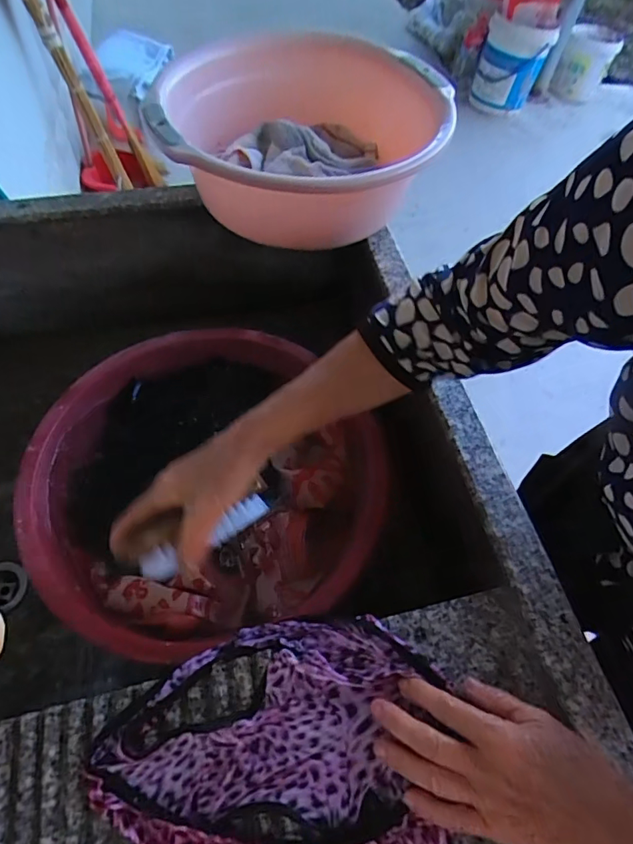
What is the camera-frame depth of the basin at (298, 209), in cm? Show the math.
Edge pixels: (144, 125), (455, 125)
Actual size across the line of sight ≈ 36.6 cm
Size in pixels = 455 − 144 = 311 px
Focal length ≈ 500 px
Depth = focal length × actual size / size in pixels = 500 × 36.6 / 311 = 58.8 cm
